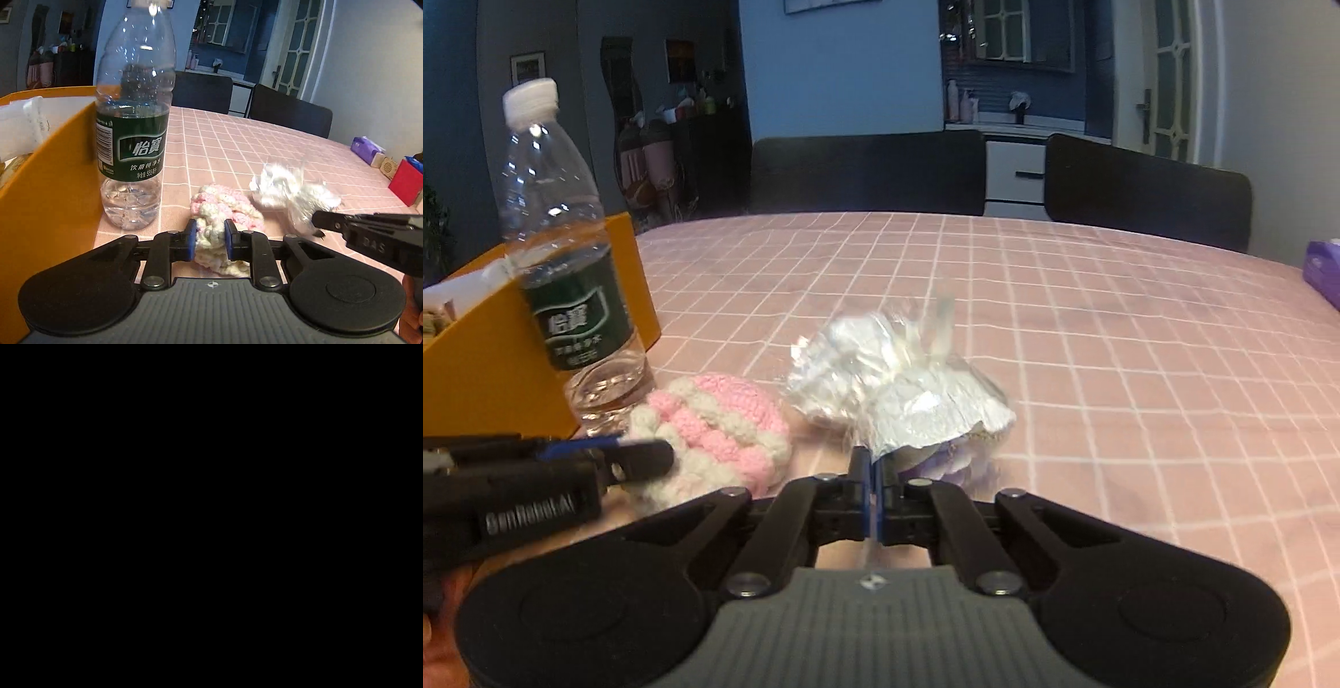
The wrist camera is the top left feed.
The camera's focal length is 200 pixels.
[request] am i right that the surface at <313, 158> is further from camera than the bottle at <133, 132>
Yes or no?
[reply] Yes
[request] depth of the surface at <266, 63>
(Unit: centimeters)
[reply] Maybe 165.8 centimeters.
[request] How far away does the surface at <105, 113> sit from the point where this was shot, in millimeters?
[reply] Roughly 124 millimeters.
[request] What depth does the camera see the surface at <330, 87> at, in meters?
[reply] Estimated at 0.940 meters.
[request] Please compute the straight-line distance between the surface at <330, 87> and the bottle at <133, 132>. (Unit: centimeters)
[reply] Just about 121.0 centimeters.
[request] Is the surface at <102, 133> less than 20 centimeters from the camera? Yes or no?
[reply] Yes
